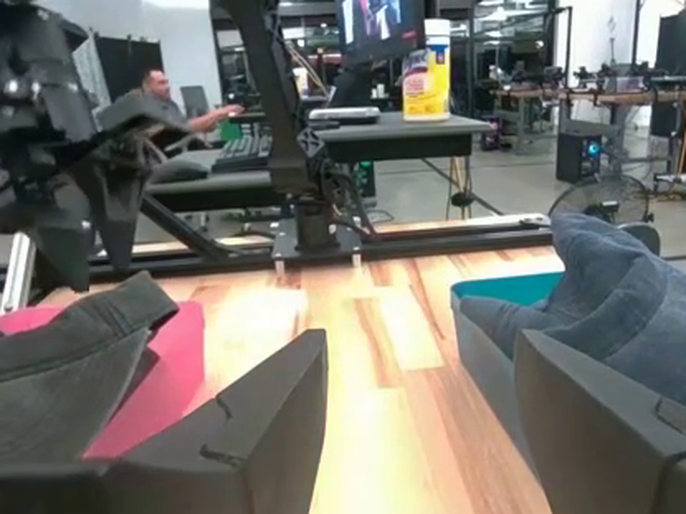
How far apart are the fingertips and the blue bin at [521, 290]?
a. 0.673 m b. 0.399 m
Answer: b
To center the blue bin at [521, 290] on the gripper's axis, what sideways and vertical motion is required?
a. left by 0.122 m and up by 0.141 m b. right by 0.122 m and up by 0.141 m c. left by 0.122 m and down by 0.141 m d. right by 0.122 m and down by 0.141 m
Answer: d
